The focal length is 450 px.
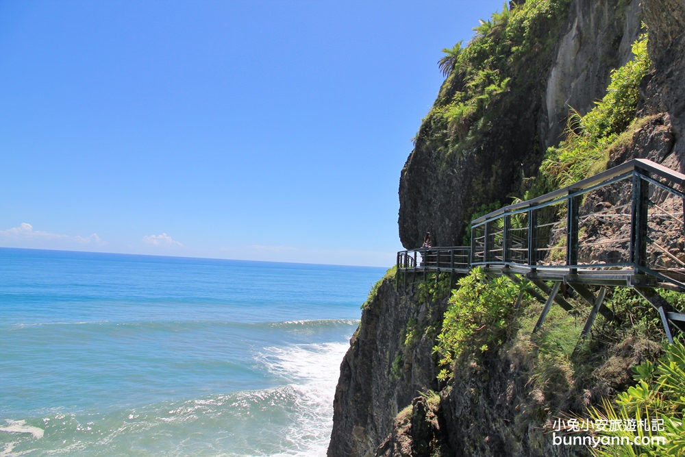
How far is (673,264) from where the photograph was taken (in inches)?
167

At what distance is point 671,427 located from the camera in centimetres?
285

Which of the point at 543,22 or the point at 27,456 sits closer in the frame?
the point at 543,22

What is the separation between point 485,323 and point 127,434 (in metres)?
17.6

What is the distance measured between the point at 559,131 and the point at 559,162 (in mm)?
2630

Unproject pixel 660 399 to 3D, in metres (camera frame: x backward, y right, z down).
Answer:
(-3.19, 2.24, 1.21)

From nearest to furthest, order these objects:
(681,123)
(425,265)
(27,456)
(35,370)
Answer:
(681,123), (425,265), (27,456), (35,370)

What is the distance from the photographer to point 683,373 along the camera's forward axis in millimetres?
3062

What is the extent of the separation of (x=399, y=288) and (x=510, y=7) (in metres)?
11.5

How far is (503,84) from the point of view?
1403 cm

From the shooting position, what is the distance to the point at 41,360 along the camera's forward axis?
2830 cm

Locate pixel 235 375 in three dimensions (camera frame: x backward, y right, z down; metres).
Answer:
(-27.41, -6.49, 8.88)

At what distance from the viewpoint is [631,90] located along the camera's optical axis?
781cm

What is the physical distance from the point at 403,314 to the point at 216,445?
10.3 meters

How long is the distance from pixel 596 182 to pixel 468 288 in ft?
11.4

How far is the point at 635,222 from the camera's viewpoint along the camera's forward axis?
353cm

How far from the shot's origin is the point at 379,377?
14.2 metres

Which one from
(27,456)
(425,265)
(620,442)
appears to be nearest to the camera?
(620,442)

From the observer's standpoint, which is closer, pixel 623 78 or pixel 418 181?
pixel 623 78

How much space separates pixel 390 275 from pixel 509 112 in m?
6.71

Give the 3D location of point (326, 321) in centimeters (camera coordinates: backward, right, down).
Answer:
(-5106, -182, 1051)

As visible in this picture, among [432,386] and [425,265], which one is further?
[425,265]

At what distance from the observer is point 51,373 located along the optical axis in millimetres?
25734
